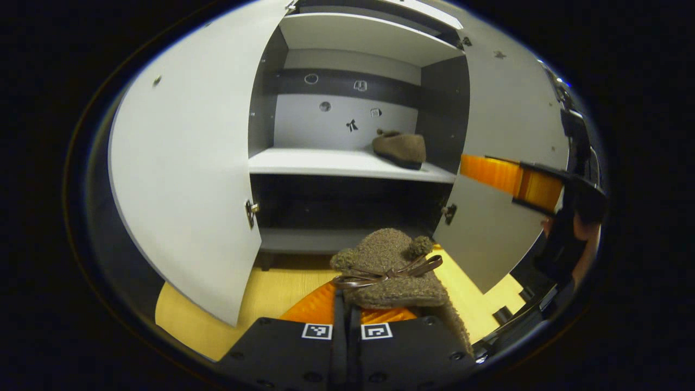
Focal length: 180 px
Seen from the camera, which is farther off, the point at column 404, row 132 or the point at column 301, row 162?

The point at column 404, row 132

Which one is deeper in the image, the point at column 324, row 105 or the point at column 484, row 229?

The point at column 324, row 105

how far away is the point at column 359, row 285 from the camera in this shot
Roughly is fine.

~97 millimetres

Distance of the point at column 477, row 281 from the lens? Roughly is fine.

~250 millimetres

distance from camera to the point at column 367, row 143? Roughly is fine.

~561 millimetres

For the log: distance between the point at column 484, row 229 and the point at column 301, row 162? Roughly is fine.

~406 millimetres

